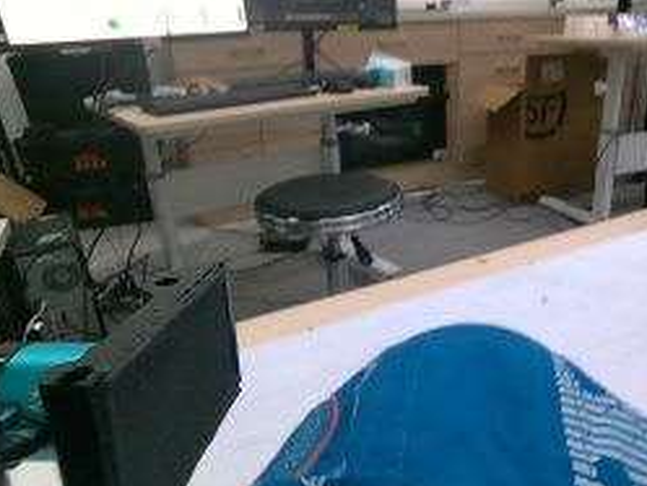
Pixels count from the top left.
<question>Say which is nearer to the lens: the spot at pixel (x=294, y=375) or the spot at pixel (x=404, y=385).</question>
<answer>the spot at pixel (x=404, y=385)</answer>
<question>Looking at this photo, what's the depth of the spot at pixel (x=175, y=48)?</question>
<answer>2.32 m</answer>
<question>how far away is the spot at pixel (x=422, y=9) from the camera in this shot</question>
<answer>2.67 m</answer>
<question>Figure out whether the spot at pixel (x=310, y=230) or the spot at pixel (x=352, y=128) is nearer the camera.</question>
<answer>the spot at pixel (x=310, y=230)</answer>
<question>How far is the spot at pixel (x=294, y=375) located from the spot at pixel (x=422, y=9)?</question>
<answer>2.66 m</answer>
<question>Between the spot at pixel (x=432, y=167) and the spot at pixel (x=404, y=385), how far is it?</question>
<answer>2.74 m</answer>
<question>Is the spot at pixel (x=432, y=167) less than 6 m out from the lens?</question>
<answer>yes</answer>
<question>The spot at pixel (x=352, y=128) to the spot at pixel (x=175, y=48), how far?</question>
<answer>0.81 m</answer>
